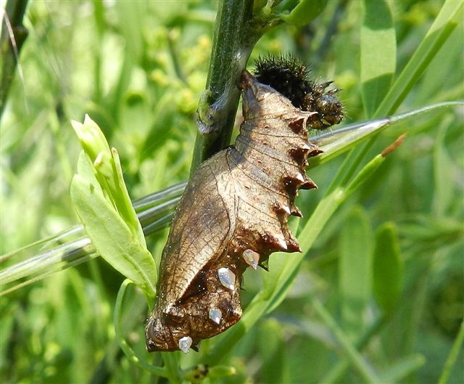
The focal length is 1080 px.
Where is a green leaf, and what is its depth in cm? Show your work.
Position in the image: (110, 209)
Opposite edges: (77, 122), (148, 296)
Size in pixels = √((148 − 77)² + (296 − 122)²) = 188 px
True size ≈ 1.7 cm
Depth = focal length × true size / size in pixels = 1080 × 1.7 / 188 = 9.8 cm
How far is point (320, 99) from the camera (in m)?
0.122
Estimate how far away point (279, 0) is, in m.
0.103
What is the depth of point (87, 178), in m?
0.094
